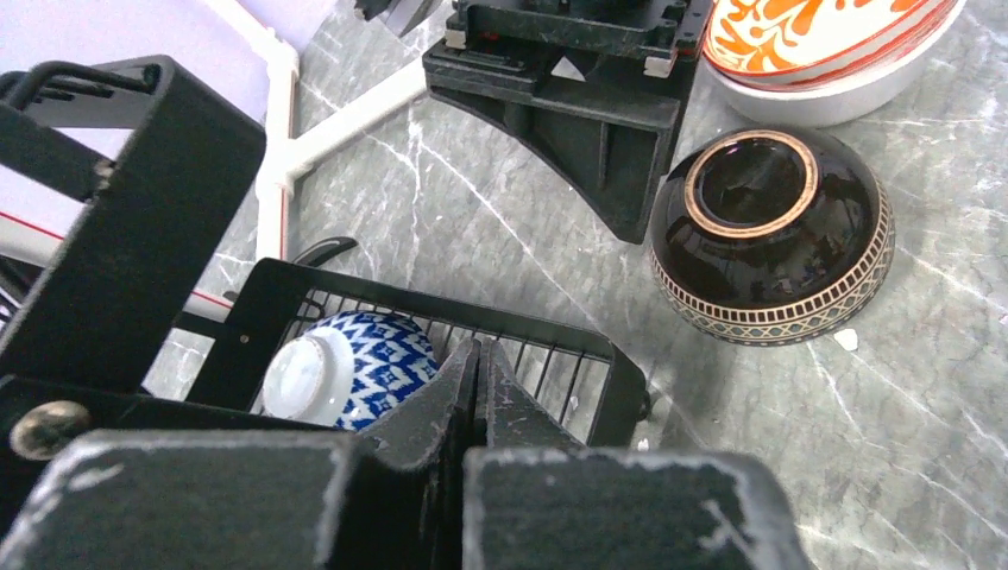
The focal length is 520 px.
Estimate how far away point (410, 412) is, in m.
0.091
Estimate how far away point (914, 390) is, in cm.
21.3
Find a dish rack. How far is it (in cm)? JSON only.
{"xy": [575, 373], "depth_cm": 29.1}
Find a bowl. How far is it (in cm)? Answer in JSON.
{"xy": [772, 230], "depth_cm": 20.8}
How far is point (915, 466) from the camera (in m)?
0.204
